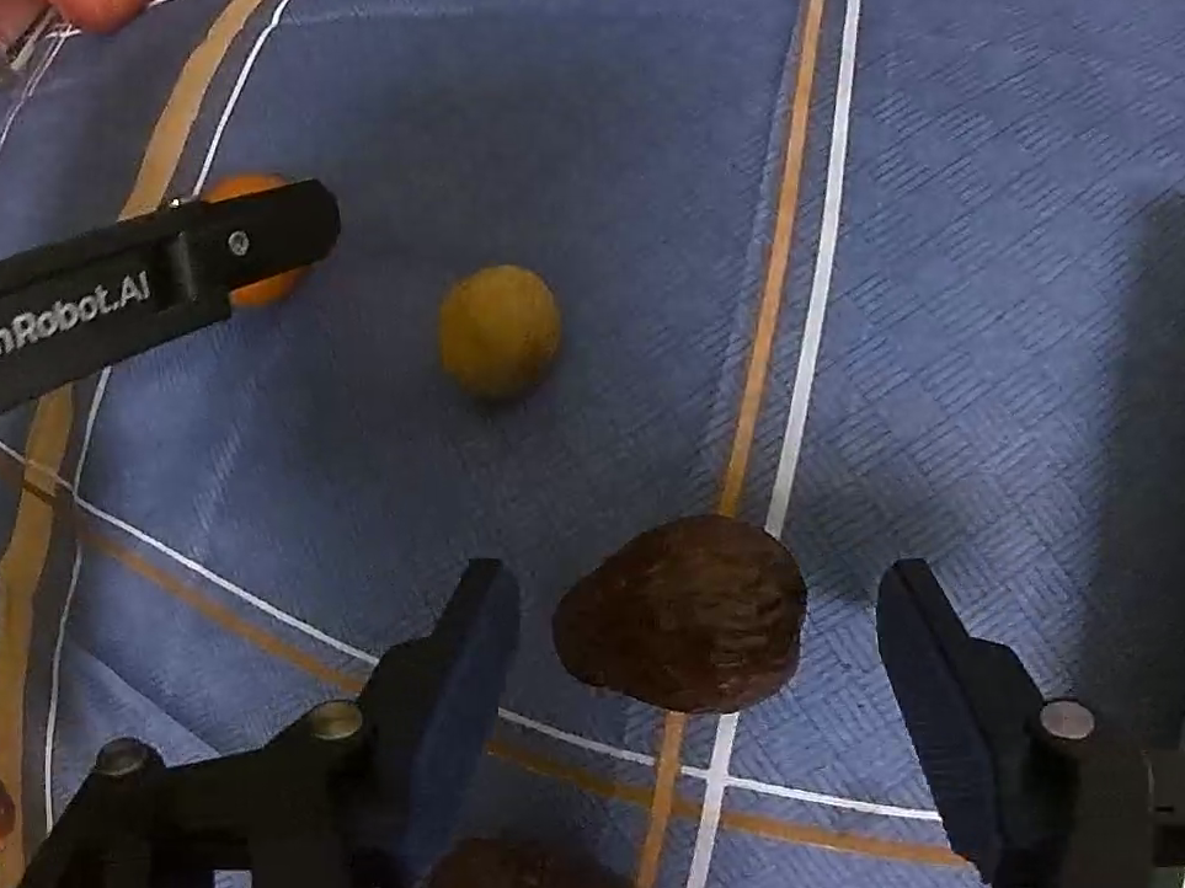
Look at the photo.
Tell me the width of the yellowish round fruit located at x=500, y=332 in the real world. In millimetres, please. 26 millimetres
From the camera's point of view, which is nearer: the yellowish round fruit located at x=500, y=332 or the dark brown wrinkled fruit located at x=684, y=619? The dark brown wrinkled fruit
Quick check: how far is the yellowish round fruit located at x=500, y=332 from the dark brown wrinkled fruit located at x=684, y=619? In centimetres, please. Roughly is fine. 7 centimetres
